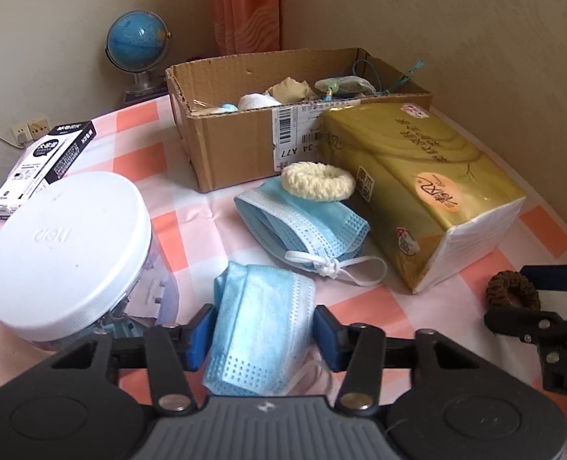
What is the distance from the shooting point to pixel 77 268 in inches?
4.10

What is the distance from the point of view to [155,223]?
21.5 centimetres

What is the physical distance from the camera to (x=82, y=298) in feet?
0.315

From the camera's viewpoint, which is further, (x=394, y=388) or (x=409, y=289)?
(x=409, y=289)

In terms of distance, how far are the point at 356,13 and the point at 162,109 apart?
1.267 feet

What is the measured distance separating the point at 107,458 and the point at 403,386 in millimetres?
143

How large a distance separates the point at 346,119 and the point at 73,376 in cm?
20.8

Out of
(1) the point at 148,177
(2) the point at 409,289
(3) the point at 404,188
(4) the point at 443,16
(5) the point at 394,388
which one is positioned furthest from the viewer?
(4) the point at 443,16

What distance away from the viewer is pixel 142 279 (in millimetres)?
123

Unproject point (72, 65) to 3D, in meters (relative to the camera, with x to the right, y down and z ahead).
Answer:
(-0.754, -0.613, 0.812)

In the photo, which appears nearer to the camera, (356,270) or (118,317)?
(118,317)

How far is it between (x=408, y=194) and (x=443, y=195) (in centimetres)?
2.0

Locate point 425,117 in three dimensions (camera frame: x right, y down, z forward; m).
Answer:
(0.112, -0.088, 0.213)

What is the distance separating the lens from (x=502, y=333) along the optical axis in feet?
0.480

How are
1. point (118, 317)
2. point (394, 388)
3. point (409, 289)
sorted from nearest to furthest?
point (118, 317) < point (394, 388) < point (409, 289)

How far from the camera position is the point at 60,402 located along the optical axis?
0.153 feet

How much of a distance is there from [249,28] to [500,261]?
75.7cm

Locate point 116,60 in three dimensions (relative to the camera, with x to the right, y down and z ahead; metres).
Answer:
(-0.521, -0.546, 0.769)

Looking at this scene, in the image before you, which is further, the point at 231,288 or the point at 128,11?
the point at 128,11

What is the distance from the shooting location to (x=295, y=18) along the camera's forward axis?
636 mm

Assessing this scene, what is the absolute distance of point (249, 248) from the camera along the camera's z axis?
199 mm

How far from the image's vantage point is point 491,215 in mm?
147

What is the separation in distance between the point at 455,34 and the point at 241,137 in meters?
0.327
